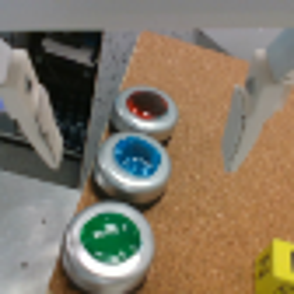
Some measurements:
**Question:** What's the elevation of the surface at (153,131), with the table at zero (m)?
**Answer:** 0.034

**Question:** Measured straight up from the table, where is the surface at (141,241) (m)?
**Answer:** 0.037

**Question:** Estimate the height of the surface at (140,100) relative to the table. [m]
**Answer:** 0.041

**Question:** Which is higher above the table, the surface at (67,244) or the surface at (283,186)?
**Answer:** surface at (67,244)

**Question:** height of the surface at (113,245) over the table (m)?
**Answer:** 0.039

